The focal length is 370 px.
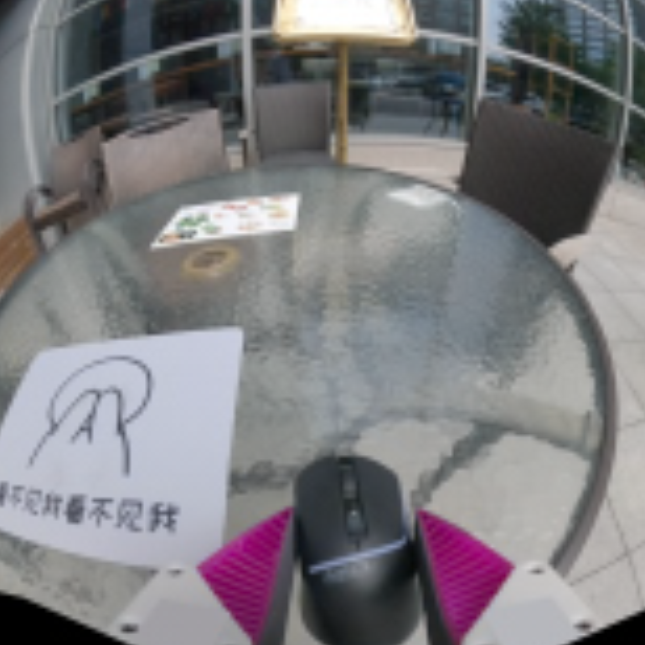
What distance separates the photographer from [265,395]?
0.265 m

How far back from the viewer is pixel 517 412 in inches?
9.44

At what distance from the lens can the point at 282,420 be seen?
24.6cm

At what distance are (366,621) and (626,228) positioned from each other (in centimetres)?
412.9

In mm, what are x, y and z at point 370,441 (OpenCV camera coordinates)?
(31, 78, 230)

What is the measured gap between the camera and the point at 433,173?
2790 millimetres

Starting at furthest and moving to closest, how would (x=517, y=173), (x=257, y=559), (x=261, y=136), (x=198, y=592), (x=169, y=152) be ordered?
(x=261, y=136) > (x=169, y=152) > (x=517, y=173) > (x=257, y=559) > (x=198, y=592)

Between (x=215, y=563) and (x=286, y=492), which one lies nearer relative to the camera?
(x=215, y=563)

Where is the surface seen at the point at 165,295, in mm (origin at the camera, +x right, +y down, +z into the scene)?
(-175, -35, 383)

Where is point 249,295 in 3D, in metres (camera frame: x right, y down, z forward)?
(-0.074, -0.029, 0.368)

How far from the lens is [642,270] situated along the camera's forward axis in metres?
2.004

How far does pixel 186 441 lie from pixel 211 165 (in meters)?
1.348

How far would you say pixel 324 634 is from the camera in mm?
100

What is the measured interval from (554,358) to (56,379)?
1.565 ft

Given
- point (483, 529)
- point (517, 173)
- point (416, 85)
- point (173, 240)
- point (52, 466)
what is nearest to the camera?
point (483, 529)

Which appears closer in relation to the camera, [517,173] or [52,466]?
[52,466]

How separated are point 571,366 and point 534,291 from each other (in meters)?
0.119

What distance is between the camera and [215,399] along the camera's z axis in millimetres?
262

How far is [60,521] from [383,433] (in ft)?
0.809

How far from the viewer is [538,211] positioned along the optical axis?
3.088 feet

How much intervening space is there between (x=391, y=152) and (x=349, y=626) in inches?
118.85

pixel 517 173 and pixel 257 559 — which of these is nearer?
pixel 257 559

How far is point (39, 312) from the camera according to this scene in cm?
39.9
